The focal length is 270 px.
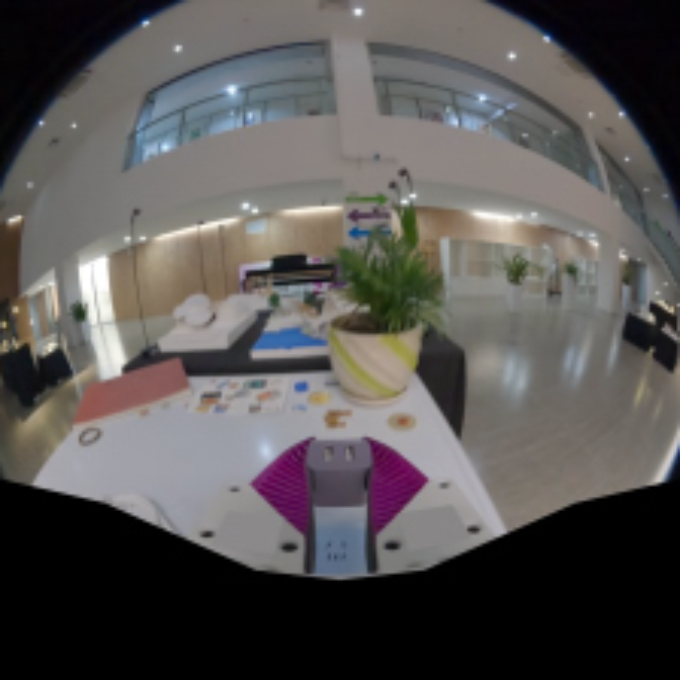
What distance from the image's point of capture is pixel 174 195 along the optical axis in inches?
118.66

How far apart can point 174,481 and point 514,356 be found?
3088 mm

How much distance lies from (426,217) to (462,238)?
947 mm

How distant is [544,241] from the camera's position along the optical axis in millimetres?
4898

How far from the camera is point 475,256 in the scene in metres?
5.063

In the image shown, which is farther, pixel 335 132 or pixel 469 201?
pixel 469 201

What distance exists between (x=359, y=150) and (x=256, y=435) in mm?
3697

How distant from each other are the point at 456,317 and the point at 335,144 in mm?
3227

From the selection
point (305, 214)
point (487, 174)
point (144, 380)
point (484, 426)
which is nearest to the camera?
point (144, 380)

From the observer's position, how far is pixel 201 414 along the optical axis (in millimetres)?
472

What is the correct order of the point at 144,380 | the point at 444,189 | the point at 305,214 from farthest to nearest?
the point at 305,214 → the point at 444,189 → the point at 144,380

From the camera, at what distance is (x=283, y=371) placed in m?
0.752

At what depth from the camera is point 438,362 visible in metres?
0.758

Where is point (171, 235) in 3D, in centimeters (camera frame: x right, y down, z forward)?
(-385.5, -236.8, 480.9)

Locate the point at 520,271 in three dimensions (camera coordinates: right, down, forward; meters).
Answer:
(3.315, -1.236, 3.933)

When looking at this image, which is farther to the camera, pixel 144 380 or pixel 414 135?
pixel 414 135

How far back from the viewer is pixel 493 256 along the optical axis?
16.532 feet

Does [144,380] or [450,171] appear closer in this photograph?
[144,380]

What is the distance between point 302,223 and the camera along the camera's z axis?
4875 millimetres

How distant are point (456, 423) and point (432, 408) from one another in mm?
474

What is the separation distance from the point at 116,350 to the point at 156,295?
7.522ft

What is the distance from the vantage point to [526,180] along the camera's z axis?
9.745 ft

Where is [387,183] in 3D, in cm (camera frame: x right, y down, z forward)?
(63.2, -209.7, 311.1)
